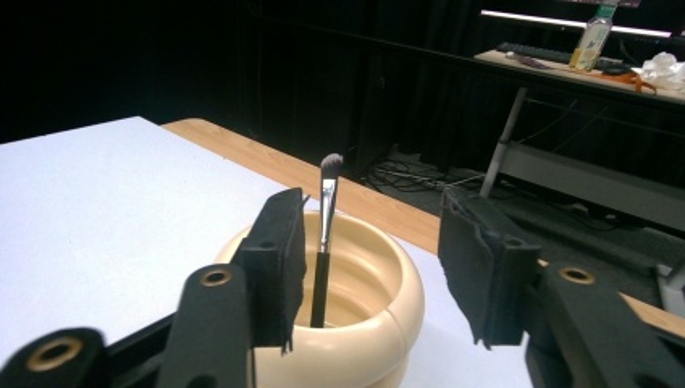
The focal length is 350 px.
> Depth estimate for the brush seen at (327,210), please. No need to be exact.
0.2 meters
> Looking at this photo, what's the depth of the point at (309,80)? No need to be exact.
1.5 meters
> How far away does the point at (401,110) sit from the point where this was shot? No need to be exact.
2.1 meters
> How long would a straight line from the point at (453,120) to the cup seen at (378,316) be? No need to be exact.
2.0 meters
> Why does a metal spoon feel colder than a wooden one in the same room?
Metal conducts heat away from your hand faster than wood does.
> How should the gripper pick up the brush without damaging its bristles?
Grip it gently by the handle or the metal collar and lift it straight up, keeping the jaws off the bristles.
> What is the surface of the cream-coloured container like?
It is smooth and plain, with rounded, bulging sides and a thick rim.
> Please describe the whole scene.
A dark gripper is reaching toward a cream container with a brush standing in it, on a white surface with a wood-coloured edge. Behind it, a desk holds a bottle and some clutter, with cables on the floor below. The background is mostly dark.
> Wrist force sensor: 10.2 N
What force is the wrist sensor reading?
10.2 N
